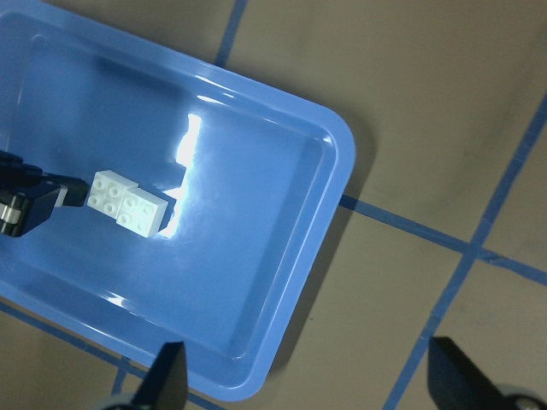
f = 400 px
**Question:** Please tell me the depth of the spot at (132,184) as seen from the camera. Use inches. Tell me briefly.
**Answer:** The distance between the lens and the spot at (132,184) is 13.8 inches.

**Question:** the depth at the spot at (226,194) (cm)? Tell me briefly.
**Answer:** The z-distance from the camera to the spot at (226,194) is 34.2 centimetres.

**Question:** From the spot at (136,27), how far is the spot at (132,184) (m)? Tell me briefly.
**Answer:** The spot at (136,27) and the spot at (132,184) sit about 0.133 metres from each other.

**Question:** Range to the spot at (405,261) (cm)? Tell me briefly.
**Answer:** The range from the camera to the spot at (405,261) is 32.2 centimetres.

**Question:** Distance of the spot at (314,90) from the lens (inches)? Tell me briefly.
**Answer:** In camera coordinates, the spot at (314,90) has a depth of 12.3 inches.

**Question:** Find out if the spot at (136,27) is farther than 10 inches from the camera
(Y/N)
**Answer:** Y

